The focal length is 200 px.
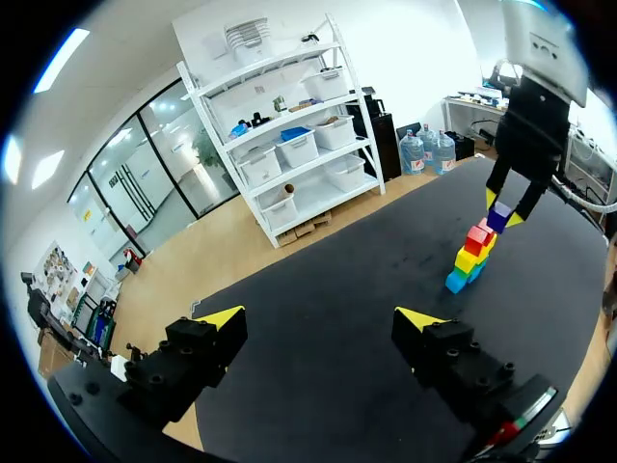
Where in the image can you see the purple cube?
[499, 214]

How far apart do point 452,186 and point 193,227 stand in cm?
312.1

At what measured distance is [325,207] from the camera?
1.649 meters

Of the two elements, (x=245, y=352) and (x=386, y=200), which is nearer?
(x=245, y=352)

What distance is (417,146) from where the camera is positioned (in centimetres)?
163.0

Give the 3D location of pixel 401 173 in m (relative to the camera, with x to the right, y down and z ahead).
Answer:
(0.871, -0.655, 1.924)

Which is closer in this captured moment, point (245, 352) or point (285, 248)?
point (245, 352)

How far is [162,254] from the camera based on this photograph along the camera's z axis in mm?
2397

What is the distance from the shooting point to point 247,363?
320 millimetres

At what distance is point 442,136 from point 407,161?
457 millimetres

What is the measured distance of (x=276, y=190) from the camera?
157.3 centimetres

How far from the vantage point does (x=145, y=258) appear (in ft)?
8.313

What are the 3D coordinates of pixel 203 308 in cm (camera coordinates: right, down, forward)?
(-30.5, 19.3, 45.6)

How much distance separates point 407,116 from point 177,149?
2.968m

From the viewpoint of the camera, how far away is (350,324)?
0.333m

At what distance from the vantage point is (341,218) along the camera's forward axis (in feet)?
5.579

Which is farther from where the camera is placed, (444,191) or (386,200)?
(386,200)

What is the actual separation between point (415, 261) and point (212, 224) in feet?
8.628
